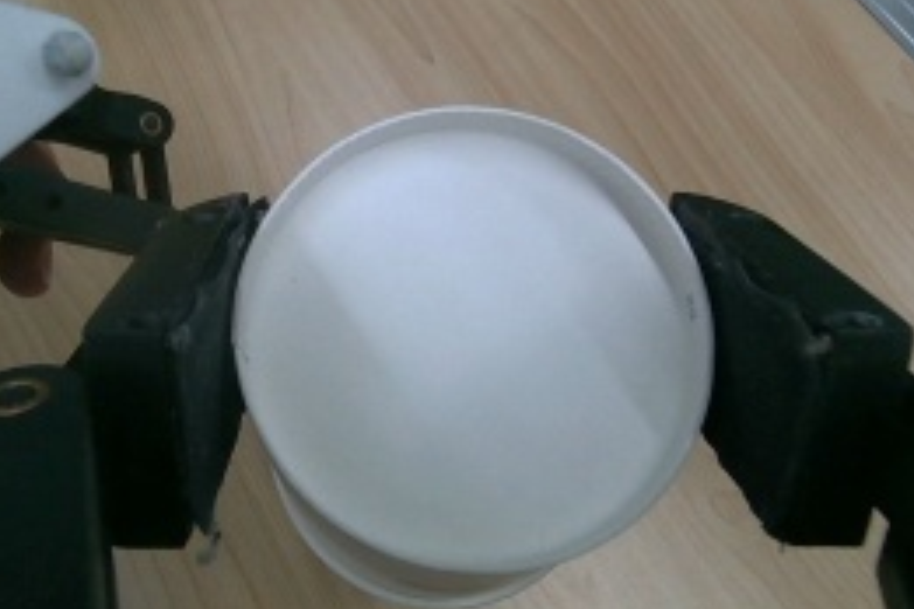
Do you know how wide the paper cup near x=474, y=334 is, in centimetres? 5.1 cm.
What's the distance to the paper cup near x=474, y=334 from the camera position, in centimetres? 8.5 cm.
